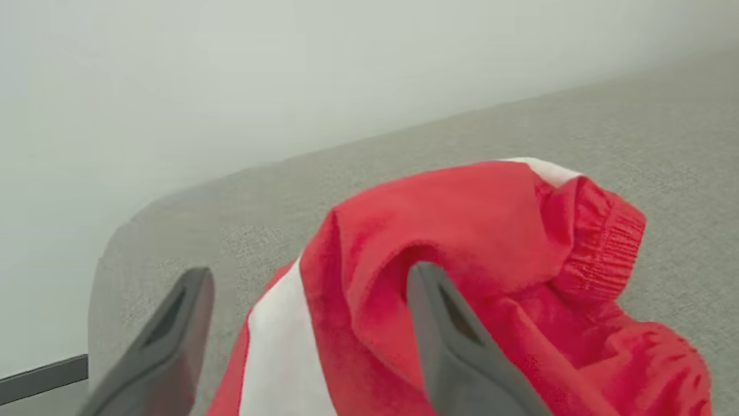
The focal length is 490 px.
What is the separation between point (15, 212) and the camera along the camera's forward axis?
0.48m

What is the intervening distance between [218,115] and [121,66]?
0.353 feet

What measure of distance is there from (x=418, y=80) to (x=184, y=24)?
264 mm

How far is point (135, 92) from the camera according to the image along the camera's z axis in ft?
1.53

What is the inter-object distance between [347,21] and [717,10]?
0.48 metres

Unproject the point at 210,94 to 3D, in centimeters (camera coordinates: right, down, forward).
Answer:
(-16.1, -11.7, 50.1)

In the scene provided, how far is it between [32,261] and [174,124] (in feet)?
0.81

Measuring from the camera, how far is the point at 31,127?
0.44m

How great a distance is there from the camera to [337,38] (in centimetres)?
52.2

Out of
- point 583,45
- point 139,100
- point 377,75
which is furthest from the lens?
point 583,45

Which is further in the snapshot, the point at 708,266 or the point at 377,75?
the point at 377,75

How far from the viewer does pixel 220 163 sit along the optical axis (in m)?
0.55

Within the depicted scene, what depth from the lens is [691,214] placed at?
0.30 meters

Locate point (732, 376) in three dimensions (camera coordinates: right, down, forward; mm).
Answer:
(148, 69, 217)

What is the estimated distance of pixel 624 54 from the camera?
673 mm

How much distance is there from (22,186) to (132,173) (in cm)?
11.5

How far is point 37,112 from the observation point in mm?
437

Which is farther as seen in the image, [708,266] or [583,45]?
[583,45]

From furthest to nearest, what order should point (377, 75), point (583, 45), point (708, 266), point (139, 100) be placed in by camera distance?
point (583, 45) > point (377, 75) > point (139, 100) > point (708, 266)

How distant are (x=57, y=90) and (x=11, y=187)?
0.405 ft

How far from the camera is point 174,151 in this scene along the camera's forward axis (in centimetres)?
52.0

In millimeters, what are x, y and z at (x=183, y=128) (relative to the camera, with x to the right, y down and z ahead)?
(-195, -85, 509)
